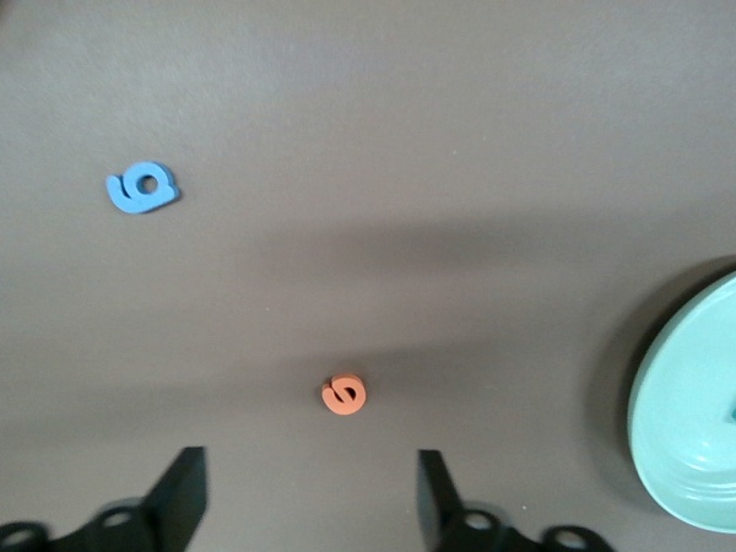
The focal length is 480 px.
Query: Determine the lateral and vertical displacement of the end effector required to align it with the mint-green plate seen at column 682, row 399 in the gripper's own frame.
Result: right: 237 millimeters / down: 26 millimeters
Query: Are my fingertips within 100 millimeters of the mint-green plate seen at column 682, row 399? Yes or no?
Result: no
